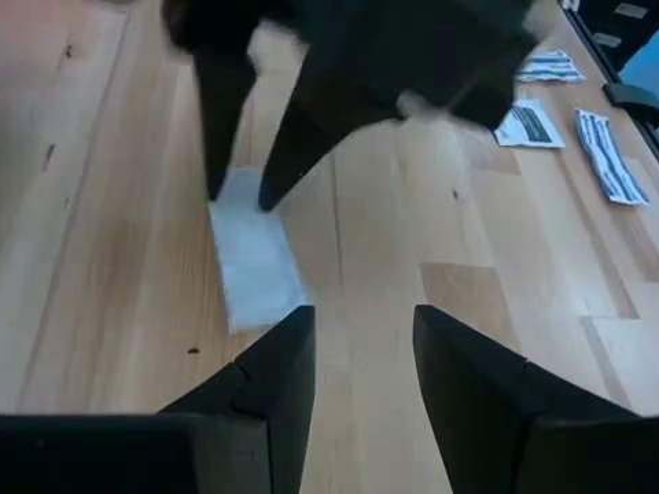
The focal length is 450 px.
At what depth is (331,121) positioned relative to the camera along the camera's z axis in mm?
183

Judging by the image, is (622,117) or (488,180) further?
(622,117)

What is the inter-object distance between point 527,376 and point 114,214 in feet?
0.61

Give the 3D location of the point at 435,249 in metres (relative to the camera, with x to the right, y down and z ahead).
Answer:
(0.058, 0.001, 0.241)

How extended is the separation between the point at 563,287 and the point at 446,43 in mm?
182

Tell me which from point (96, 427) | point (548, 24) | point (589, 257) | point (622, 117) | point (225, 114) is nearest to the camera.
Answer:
point (96, 427)

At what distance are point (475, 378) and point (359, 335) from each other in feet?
0.43

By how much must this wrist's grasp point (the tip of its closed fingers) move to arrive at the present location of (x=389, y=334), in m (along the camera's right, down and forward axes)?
(0.018, 0.020, 0.096)

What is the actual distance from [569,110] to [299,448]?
37.2 cm

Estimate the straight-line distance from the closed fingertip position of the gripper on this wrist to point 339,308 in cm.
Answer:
9.7

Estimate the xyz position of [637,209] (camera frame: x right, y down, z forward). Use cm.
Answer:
(21.7, -2.7, 31.1)

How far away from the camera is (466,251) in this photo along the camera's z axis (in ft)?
0.81

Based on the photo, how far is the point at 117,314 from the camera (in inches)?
6.96

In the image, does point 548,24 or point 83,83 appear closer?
point 83,83

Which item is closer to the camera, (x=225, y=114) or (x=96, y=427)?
(x=96, y=427)

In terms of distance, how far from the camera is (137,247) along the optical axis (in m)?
0.20

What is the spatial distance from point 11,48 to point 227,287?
0.18m

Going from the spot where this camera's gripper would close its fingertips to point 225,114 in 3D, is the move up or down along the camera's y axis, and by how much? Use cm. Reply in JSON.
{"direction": "up", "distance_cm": 7.2}

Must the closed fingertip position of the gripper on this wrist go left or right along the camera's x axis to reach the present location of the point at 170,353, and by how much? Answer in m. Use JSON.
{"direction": "left", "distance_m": 0.072}

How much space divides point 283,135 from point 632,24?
2.125ft

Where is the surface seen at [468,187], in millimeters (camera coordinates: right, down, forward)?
(86, -37, 275)

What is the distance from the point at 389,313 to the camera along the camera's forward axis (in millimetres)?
211

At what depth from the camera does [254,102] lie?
0.869 ft

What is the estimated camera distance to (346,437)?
0.17 meters

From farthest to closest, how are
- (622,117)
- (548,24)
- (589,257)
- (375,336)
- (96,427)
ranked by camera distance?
(548,24) > (622,117) > (589,257) > (375,336) > (96,427)

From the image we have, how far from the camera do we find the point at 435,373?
0.293ft

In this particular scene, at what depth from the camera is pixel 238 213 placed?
0.718ft
